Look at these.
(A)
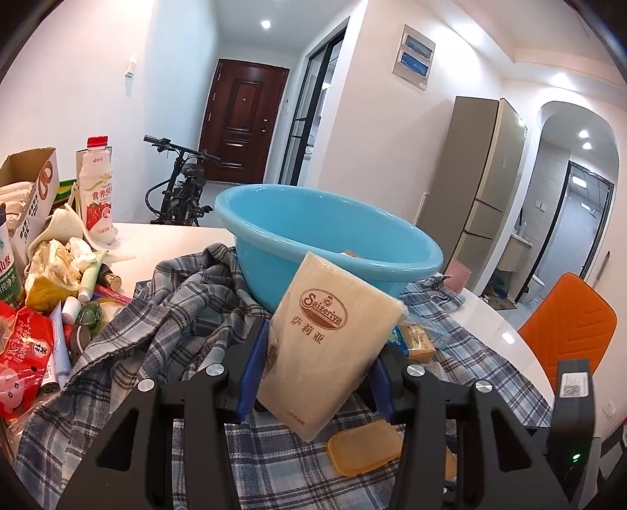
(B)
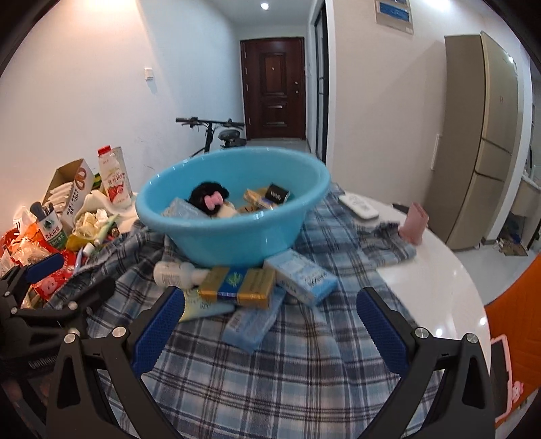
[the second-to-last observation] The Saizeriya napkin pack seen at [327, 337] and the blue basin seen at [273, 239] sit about 11 cm from each other.
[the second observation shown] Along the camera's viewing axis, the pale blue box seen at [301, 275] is 25 cm out.
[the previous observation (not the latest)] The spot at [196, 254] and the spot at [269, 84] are 393 cm apart.
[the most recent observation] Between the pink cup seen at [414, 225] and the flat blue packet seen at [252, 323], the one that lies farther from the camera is the pink cup.
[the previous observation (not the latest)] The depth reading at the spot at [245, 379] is 7 cm.
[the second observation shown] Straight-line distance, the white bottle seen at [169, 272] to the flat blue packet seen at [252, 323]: 13 cm.
